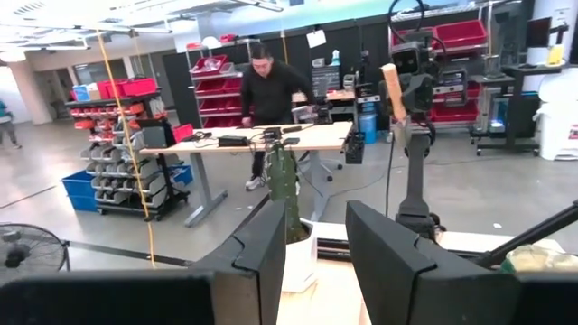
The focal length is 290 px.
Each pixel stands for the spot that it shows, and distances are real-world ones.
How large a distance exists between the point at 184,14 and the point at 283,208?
634.7cm

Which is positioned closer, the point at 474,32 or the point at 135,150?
the point at 135,150

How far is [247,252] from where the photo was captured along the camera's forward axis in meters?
0.067

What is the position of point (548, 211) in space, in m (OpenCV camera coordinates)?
(2.099, 0.380, 2.359)

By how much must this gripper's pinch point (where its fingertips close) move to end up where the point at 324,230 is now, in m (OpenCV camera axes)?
(0.098, 0.194, 0.840)

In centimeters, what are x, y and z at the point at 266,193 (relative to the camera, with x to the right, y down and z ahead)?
(-27.7, 32.3, 331.6)

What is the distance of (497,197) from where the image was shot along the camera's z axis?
8.748 ft

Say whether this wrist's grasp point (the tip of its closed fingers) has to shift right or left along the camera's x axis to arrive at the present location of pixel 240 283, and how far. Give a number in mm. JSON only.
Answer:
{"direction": "left", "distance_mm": 19}

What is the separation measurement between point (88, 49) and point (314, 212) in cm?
529.3

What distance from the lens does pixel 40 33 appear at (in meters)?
4.804

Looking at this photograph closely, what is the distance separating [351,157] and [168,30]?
4825 mm

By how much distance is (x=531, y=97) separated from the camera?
3.341 m

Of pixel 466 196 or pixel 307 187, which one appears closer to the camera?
pixel 466 196

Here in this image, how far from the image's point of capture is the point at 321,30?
5.050 meters

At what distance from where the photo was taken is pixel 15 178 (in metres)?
4.406

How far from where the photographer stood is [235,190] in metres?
3.522

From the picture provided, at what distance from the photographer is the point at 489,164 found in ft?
10.971

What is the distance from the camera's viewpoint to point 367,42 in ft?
15.182

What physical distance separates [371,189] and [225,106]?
137.85 inches

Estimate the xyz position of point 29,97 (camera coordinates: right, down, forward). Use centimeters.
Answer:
(-475.4, -123.6, 524.8)

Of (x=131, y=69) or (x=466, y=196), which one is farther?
(x=131, y=69)

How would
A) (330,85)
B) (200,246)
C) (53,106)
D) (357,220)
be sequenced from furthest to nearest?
(53,106)
(330,85)
(200,246)
(357,220)

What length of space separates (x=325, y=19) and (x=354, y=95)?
5.718 ft

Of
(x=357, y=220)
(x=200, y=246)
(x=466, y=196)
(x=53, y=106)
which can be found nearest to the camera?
(x=357, y=220)

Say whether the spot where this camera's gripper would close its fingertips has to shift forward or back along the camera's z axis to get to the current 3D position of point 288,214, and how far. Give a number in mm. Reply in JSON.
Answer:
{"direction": "forward", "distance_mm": 582}

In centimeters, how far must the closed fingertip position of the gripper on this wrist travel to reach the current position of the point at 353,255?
2.0

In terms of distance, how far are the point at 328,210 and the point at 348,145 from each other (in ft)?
2.353
